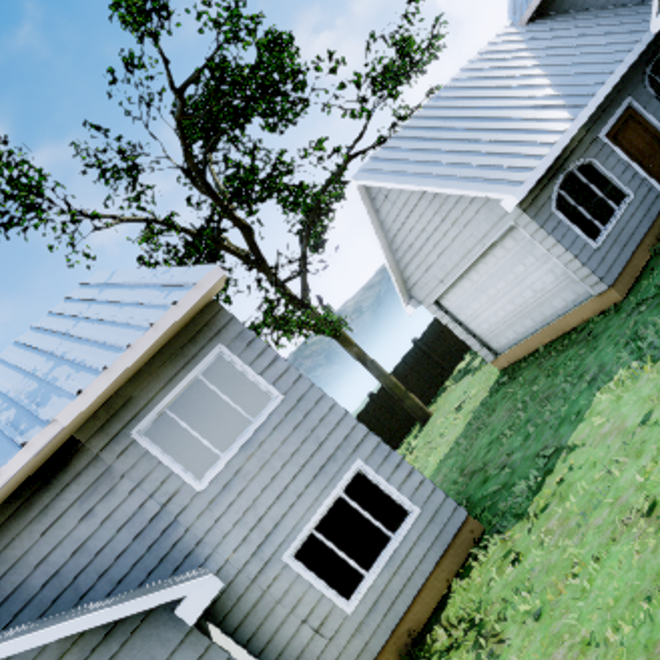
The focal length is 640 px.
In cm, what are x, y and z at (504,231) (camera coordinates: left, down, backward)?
(-401, -223, -1433)

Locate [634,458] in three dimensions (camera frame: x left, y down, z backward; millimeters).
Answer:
(-4076, 1716, -8109)

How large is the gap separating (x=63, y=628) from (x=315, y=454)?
496 centimetres

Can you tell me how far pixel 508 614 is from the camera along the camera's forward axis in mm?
8095

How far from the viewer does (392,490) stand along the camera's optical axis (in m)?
10.7

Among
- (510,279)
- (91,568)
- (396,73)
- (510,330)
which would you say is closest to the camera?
(91,568)

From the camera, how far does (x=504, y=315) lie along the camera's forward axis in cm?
1692

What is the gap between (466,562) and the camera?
34.8 ft

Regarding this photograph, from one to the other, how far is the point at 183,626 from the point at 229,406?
4.31 meters

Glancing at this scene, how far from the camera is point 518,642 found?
24.3ft

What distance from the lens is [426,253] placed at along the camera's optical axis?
17.0 metres

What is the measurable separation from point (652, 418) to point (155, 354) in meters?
7.61

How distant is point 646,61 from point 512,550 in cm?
1326

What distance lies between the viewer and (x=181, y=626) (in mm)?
6750

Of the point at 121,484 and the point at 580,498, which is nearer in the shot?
the point at 580,498

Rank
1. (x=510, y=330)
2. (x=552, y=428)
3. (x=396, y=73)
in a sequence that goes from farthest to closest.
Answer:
(x=396, y=73)
(x=510, y=330)
(x=552, y=428)

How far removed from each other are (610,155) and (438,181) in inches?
164

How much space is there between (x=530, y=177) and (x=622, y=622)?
31.4ft

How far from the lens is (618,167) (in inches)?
570

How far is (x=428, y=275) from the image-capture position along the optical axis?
58.2 feet

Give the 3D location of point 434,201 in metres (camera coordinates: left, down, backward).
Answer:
(-2.55, -3.06, -15.28)

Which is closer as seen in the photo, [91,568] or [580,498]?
[580,498]

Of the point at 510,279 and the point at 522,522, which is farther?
the point at 510,279
